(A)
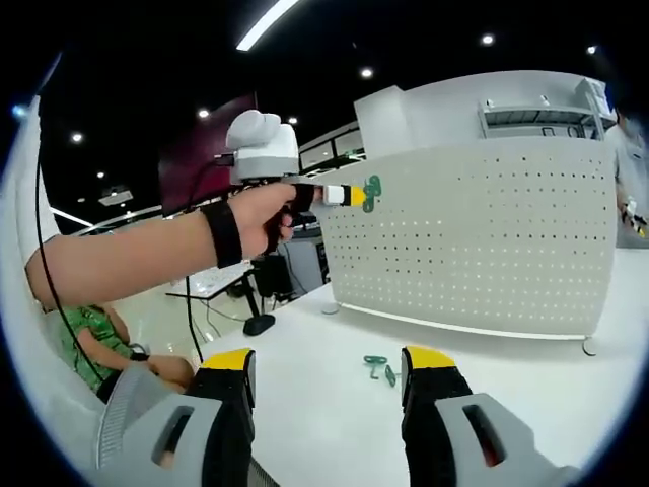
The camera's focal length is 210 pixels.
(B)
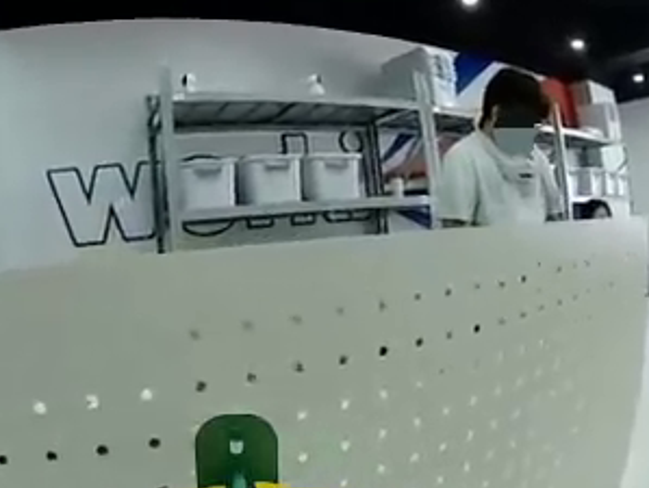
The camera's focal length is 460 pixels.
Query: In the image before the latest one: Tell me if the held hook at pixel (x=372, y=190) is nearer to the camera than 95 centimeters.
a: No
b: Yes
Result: b
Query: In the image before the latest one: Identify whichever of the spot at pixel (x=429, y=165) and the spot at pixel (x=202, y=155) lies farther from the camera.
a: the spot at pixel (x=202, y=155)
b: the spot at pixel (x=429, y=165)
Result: a
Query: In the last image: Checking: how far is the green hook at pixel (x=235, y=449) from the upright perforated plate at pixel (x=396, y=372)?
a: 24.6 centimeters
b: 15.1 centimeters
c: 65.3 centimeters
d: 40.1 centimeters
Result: b
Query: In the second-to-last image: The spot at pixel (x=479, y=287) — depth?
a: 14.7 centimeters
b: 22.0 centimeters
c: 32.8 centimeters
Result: c
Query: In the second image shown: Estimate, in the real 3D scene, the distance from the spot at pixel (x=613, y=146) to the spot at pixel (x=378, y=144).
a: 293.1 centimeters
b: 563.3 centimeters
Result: a
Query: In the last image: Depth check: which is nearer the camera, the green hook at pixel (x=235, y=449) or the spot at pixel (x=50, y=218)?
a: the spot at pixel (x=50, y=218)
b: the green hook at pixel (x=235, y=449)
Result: b
